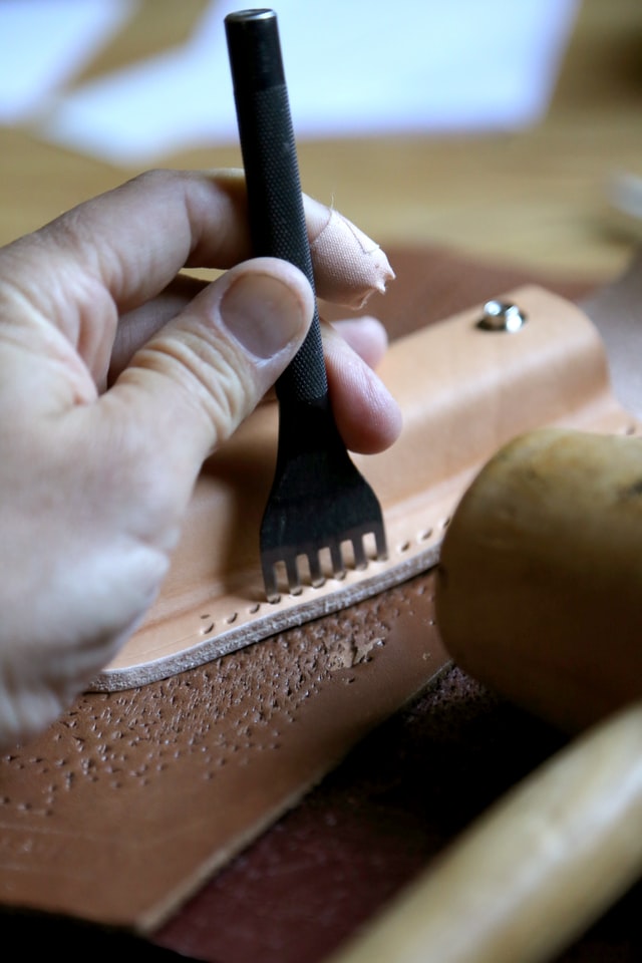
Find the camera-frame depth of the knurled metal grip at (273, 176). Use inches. 11.9
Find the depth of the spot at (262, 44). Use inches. 11.3
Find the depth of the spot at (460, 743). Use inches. 11.4
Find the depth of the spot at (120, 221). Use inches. 11.8
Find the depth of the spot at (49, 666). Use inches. 10.5
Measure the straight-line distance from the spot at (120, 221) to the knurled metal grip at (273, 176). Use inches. 1.1
